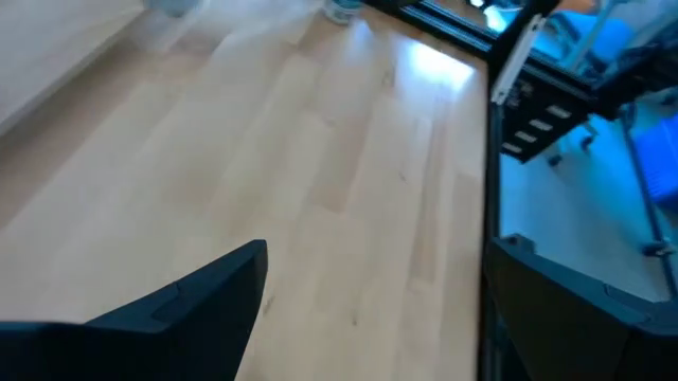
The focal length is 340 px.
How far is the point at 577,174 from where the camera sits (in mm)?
1957

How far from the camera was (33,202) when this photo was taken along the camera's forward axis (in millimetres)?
312

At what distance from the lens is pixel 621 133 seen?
233.0cm

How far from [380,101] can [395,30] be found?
7.51 inches

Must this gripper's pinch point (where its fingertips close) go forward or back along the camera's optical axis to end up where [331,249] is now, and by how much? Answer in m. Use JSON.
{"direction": "forward", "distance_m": 0.271}

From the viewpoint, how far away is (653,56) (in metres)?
0.579

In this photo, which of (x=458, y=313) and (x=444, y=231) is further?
(x=444, y=231)

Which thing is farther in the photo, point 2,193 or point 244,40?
point 244,40

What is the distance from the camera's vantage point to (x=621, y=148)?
2241 millimetres

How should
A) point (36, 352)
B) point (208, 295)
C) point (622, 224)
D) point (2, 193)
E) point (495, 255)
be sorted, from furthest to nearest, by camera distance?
point (622, 224)
point (2, 193)
point (495, 255)
point (208, 295)
point (36, 352)

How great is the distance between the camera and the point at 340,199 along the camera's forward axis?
0.413m

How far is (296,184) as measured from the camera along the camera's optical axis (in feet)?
1.327

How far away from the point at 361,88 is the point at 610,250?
6.126 ft

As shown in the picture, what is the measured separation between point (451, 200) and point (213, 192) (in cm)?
30.5

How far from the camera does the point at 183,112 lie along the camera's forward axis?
1.326 ft

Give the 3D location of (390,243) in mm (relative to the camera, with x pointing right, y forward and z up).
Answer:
(57, 406, -59)

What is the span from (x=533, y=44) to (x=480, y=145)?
9.07 inches

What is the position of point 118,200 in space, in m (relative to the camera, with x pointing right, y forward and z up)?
(-0.221, 0.335, -0.006)

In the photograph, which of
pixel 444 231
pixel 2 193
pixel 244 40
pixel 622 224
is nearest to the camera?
pixel 2 193

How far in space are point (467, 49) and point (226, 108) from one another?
1.580ft

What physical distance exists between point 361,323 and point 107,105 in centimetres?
36.7

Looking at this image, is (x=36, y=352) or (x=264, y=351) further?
(x=264, y=351)

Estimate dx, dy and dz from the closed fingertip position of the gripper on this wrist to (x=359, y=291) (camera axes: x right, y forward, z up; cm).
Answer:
(0.9, 25.8, -8.5)

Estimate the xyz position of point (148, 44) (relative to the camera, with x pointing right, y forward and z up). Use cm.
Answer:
(-24.8, 43.5, 19.2)

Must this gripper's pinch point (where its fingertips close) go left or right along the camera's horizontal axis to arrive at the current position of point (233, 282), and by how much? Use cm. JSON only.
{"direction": "left", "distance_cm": 3.6}

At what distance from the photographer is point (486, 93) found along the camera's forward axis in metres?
0.614

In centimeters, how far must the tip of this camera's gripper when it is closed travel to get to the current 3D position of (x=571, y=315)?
5.5
